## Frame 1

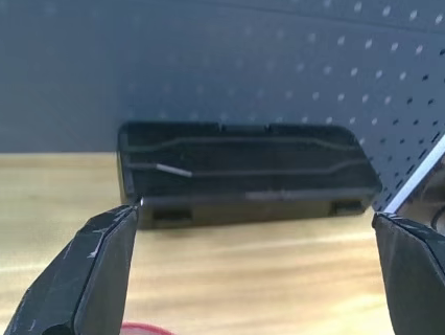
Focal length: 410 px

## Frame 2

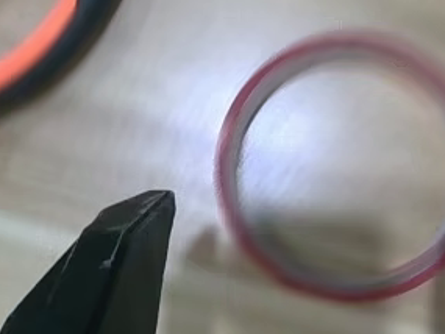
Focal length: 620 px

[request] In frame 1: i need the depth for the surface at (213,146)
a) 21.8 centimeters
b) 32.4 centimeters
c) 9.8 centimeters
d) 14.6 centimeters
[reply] b)
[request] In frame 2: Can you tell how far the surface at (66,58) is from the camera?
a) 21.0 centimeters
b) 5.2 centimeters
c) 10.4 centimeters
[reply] a)
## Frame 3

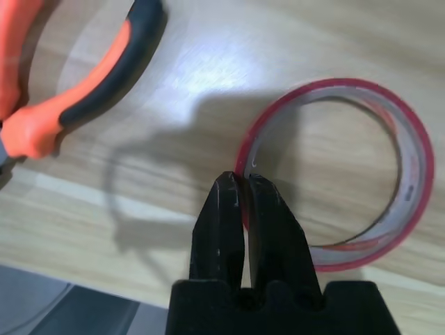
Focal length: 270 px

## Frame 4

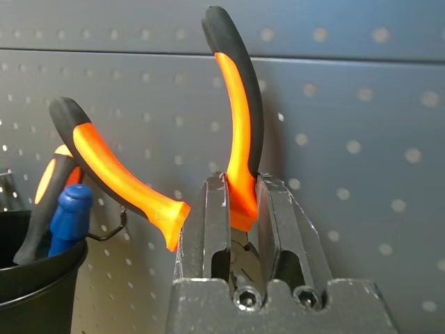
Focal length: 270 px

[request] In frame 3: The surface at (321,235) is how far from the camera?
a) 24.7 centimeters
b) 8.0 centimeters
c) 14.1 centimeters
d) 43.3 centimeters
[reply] c)
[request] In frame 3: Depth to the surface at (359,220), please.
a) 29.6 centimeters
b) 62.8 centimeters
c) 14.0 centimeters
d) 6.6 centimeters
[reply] c)
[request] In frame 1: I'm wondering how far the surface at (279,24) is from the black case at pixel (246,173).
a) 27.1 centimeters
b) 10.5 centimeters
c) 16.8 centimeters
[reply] b)
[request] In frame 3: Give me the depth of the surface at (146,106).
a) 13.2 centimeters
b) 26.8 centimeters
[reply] a)
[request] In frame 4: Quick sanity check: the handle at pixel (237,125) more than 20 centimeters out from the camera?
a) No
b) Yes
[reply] a)
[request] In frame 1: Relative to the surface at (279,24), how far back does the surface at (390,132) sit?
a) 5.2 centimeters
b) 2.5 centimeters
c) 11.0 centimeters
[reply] c)
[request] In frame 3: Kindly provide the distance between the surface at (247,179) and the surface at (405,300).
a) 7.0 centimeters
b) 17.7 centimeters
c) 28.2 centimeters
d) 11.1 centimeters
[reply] d)
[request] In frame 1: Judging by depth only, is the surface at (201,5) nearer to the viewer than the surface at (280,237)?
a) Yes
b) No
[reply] a)
